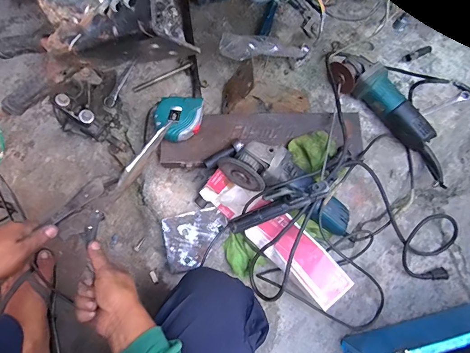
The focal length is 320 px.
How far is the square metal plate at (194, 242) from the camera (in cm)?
65.3
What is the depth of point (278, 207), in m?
0.557
